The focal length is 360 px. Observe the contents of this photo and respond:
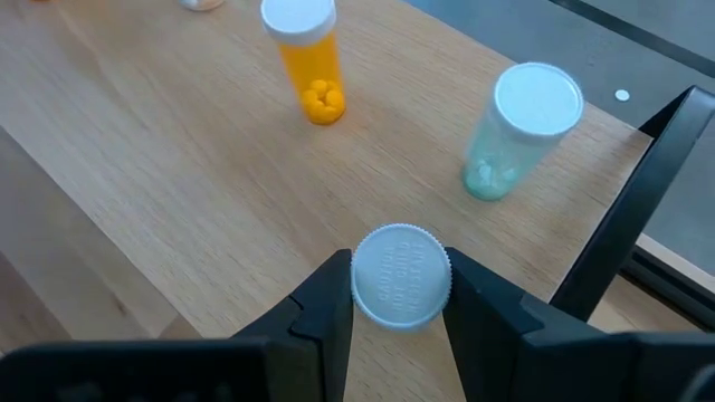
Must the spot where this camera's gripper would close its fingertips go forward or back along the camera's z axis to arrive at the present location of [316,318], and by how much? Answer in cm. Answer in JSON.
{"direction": "back", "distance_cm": 4.4}

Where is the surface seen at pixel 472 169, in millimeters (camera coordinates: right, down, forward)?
(46, -14, 154)

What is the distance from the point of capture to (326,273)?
0.087m

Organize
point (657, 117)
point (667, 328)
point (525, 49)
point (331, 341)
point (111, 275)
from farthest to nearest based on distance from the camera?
point (525, 49)
point (111, 275)
point (667, 328)
point (657, 117)
point (331, 341)

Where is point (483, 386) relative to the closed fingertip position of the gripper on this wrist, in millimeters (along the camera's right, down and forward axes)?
(14, 19, -36)

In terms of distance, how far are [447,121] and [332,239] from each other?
3.17 inches

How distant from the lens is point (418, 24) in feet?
0.654

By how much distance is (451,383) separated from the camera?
13.8 cm

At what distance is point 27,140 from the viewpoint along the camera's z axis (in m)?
0.189

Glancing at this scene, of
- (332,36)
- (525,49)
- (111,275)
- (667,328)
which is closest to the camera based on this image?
(332,36)

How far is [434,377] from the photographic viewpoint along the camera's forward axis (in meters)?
0.139

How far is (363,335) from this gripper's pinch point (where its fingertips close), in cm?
5.2

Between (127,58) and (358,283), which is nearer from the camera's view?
(358,283)

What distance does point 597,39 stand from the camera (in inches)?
56.23

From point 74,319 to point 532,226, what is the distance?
355mm

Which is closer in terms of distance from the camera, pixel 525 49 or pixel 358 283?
pixel 358 283

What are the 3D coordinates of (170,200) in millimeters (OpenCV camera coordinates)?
(-92, -1, 172)

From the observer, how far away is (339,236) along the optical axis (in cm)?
16.1

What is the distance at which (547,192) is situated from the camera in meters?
0.162

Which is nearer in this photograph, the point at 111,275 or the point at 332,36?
the point at 332,36

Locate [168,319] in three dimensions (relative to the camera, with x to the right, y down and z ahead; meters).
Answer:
(-0.159, 0.096, 0.294)

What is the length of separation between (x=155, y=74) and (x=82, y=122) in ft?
0.150

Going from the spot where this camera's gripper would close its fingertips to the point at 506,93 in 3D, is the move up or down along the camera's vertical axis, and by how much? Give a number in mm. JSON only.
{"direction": "up", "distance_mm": 51}

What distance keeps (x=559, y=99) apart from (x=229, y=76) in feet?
0.525

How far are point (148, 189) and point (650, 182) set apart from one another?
0.702ft

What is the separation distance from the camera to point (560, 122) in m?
0.104

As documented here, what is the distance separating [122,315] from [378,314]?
29.7cm
